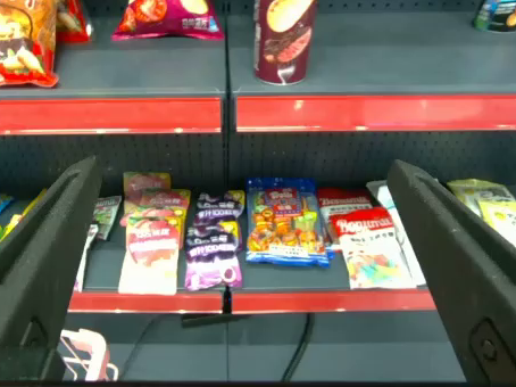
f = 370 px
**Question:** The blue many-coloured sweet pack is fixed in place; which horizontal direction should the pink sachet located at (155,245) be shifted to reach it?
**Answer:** right

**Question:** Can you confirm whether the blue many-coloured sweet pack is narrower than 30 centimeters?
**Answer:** yes

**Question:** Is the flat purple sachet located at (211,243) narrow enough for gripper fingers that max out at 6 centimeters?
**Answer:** no

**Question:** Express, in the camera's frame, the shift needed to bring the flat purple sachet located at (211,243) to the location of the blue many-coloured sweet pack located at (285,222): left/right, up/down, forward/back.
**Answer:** right by 15.4 centimeters, then up by 4.0 centimeters, then forward by 1.6 centimeters

